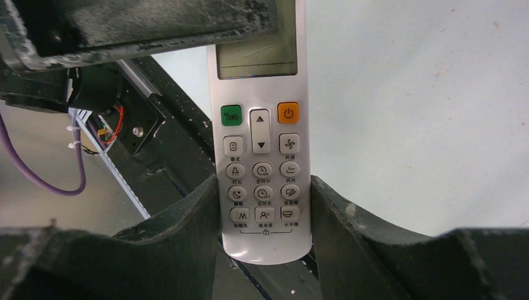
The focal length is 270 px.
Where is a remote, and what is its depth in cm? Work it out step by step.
Pixel: (257, 67)
Edges: (213, 134), (308, 131)
Size in the image = sqrt((308 - 213)**2 + (134 - 131)**2) = 95 px
Actual size ~ 4.4 cm
Distance = focal length * actual size / size in the image = 270 * 4.4 / 95 = 12.5 cm
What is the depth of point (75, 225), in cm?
41.2
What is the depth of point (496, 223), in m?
0.218
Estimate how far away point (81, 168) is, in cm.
40.3
